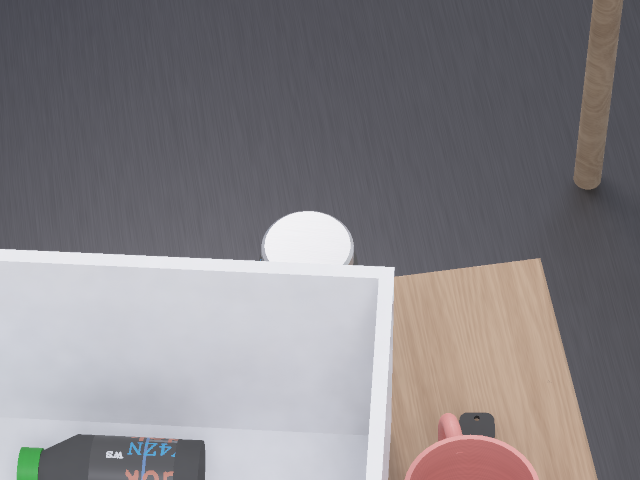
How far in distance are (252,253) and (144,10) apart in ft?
1.163

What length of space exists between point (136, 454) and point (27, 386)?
0.094 meters

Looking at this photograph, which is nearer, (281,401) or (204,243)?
(281,401)

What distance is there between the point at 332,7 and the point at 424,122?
19.0cm

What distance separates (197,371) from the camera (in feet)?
5.021

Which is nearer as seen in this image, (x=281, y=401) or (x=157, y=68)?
(x=281, y=401)

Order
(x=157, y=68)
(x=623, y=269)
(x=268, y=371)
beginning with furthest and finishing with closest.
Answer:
(x=157, y=68)
(x=623, y=269)
(x=268, y=371)

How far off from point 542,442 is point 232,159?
1033mm

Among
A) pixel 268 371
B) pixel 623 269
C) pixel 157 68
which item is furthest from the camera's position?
pixel 157 68

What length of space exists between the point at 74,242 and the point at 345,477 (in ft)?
3.232

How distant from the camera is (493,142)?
2567 millimetres

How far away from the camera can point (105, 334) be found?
1.505 m

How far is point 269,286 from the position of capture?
4.775ft

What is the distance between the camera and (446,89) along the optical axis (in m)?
2.612

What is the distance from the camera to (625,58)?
2.636m

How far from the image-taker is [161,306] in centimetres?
147.9

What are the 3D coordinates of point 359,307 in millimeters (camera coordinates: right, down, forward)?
(23, 40, 1466)

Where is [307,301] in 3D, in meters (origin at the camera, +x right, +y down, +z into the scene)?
(-0.007, 0.036, 1.465)

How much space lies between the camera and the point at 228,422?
1.573 m

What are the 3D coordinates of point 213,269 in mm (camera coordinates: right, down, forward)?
(-62, 17, 1447)

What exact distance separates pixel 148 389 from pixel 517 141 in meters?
1.083

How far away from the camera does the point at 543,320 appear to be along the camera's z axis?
1.632 metres
